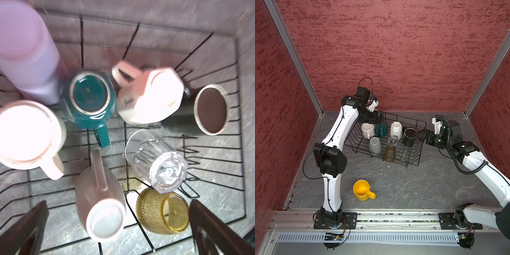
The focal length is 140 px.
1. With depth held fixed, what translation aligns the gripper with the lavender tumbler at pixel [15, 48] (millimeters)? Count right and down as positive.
[-96, -89]
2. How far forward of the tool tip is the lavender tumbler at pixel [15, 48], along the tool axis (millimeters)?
92
